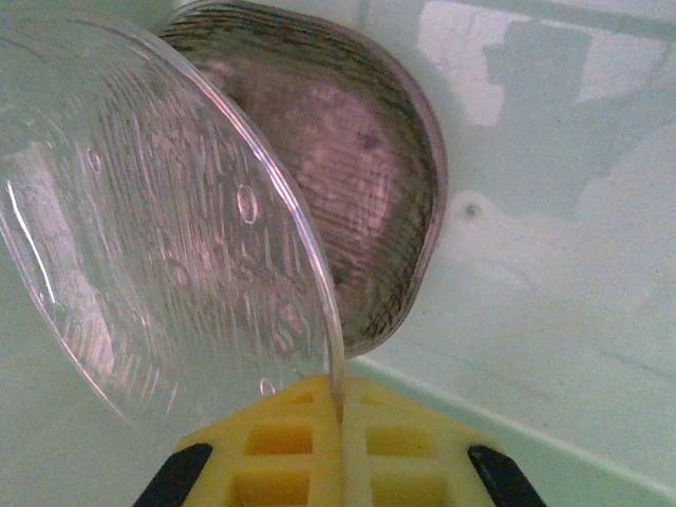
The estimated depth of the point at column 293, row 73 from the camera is 159mm.
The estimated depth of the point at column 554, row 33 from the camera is 139mm.
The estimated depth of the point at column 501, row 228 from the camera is 171mm.
